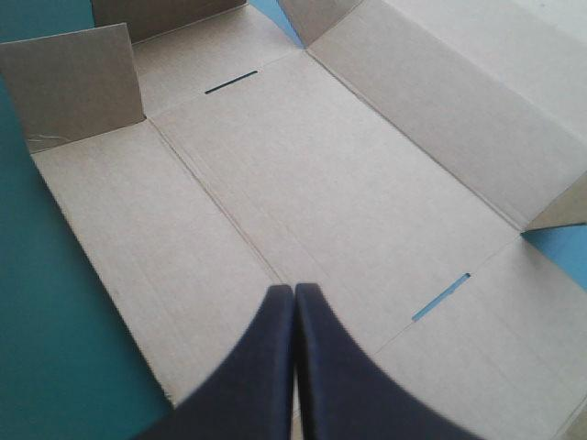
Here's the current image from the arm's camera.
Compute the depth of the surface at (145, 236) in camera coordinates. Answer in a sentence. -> The surface at (145, 236) is at a depth of 33.5 cm.
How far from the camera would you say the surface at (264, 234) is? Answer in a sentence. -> The camera sees the surface at (264, 234) at a depth of 34.4 cm.
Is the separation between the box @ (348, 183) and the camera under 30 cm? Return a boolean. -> false
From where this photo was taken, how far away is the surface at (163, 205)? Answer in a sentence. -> The surface at (163, 205) lies at roughly 35.2 cm from the camera.
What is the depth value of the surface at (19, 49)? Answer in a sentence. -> The distance from the camera to the surface at (19, 49) is 32.3 cm.
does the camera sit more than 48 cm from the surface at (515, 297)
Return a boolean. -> false
